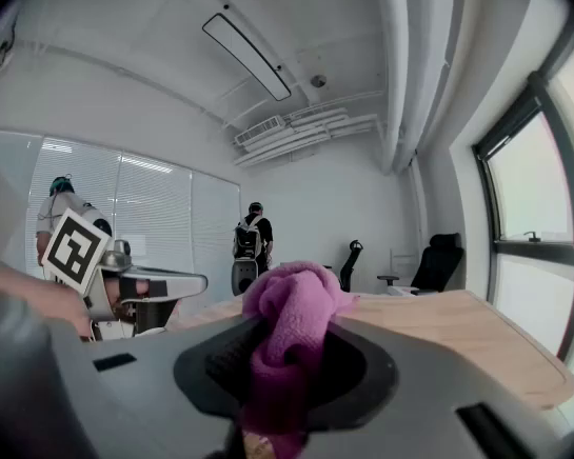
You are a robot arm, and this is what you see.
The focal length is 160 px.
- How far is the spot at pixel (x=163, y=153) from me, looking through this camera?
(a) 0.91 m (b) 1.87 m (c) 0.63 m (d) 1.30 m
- (b)
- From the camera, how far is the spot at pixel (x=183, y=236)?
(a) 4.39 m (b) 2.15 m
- (b)
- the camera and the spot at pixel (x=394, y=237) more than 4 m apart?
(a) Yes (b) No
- (b)
